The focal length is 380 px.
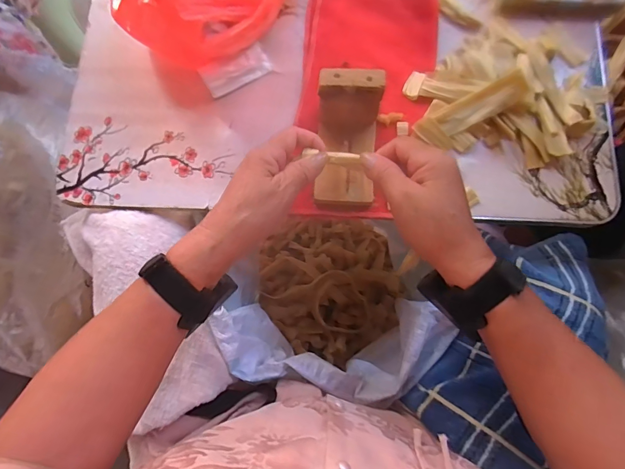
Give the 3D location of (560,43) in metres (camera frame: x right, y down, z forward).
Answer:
(0.279, -0.215, 0.433)

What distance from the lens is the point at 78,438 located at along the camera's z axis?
0.26m

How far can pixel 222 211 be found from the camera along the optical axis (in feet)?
1.00

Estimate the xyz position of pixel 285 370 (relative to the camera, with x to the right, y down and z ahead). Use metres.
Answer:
(-0.030, 0.151, 0.428)

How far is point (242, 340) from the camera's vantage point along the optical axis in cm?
42.8

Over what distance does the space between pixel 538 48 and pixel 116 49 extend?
0.47 meters

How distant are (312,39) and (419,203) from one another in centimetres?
27.2

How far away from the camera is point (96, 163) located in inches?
17.17

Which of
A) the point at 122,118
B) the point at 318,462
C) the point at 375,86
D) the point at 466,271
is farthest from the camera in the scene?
the point at 122,118

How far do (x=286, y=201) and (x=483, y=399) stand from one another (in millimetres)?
279

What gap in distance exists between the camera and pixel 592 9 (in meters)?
0.43

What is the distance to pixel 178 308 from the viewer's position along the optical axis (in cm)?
29.5

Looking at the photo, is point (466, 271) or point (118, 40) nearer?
point (466, 271)

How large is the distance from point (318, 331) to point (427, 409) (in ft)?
0.76

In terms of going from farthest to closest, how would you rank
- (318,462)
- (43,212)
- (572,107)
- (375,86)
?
(43,212)
(572,107)
(375,86)
(318,462)

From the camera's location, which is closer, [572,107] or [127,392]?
[127,392]

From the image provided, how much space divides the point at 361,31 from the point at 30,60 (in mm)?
552

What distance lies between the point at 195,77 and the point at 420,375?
16.98 inches

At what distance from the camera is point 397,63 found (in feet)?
1.43

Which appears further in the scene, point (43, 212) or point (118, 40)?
point (43, 212)

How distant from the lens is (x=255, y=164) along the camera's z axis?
0.32m

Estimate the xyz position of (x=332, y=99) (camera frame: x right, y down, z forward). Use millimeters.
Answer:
(19, -127, 362)

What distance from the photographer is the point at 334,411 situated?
1.016 ft
